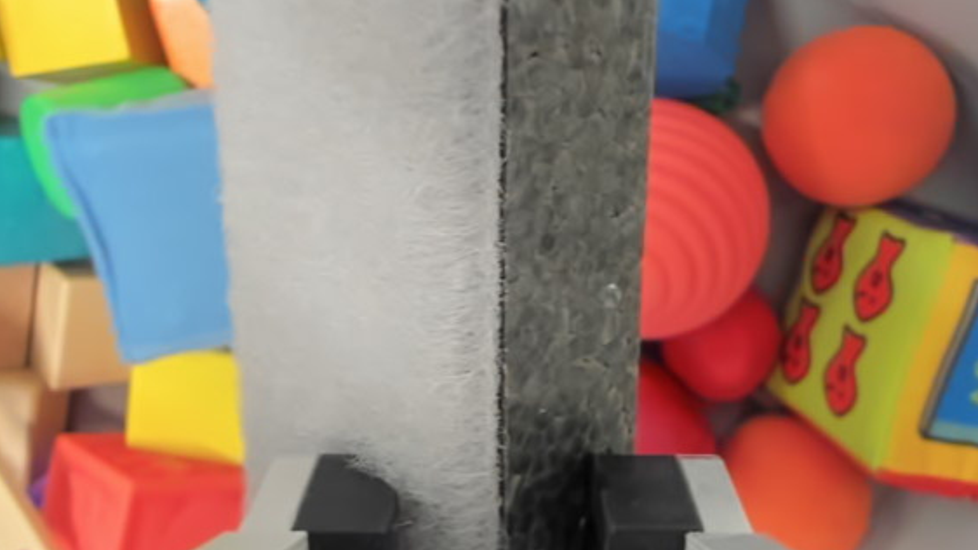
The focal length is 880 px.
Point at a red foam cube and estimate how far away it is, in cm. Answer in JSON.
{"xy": [127, 512], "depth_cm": 29.2}
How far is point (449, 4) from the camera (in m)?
0.112
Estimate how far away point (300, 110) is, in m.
0.125
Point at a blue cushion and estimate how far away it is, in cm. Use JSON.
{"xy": [140, 169], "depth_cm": 26.3}
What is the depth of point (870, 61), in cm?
28.1
